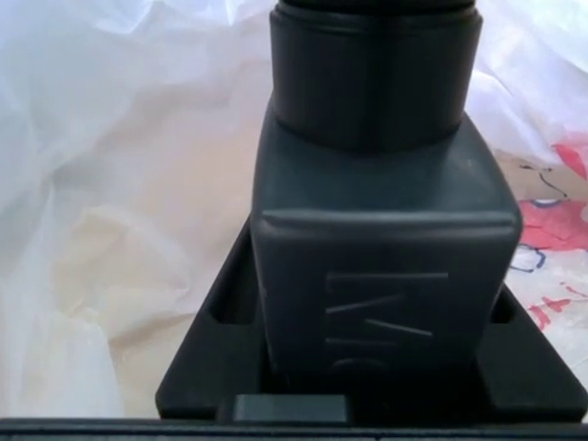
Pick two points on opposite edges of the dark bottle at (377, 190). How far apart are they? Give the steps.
Actual size ≈ 3.7 cm
Edge pixels: (254, 190), (508, 190)
Apparent size = 508 - 254 = 254 px
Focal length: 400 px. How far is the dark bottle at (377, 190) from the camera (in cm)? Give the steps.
Depth = focal length × actual size / apparent size = 400 × 3.7 / 254 = 5.8 cm
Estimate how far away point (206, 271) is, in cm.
18.0
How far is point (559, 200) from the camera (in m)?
0.20
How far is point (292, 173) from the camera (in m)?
0.06
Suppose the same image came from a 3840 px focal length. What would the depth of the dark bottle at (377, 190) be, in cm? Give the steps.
Depth = focal length × actual size / apparent size = 3840 × 3.7 / 254 = 55.9 cm
